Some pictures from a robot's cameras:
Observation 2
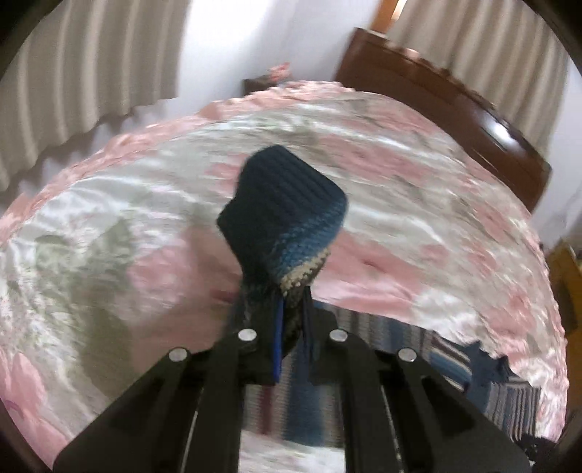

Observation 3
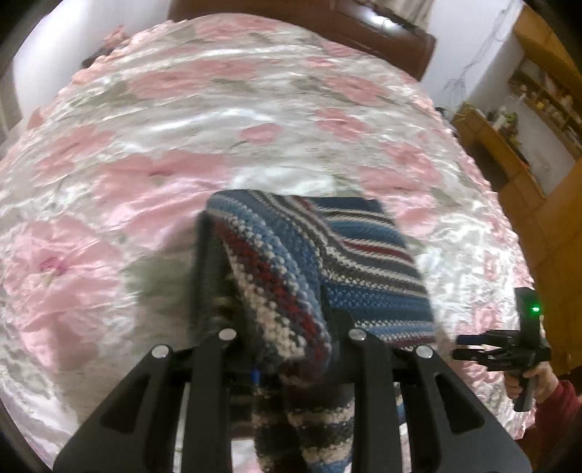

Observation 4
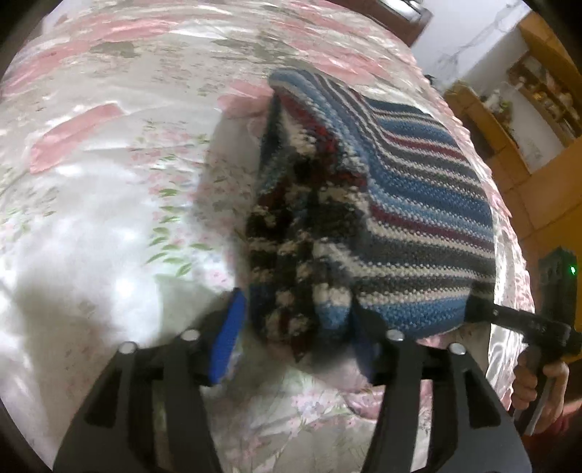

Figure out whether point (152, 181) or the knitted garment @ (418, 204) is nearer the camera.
Point (152, 181).
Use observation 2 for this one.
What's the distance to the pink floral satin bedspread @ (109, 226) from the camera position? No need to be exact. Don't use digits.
Twenty centimetres.
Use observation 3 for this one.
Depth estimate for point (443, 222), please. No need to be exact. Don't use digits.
Forty-three centimetres.
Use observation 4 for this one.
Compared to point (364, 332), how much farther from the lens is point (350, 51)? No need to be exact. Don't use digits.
Forty centimetres.
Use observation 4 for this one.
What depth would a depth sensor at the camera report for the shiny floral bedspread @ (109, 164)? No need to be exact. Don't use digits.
Eleven centimetres.
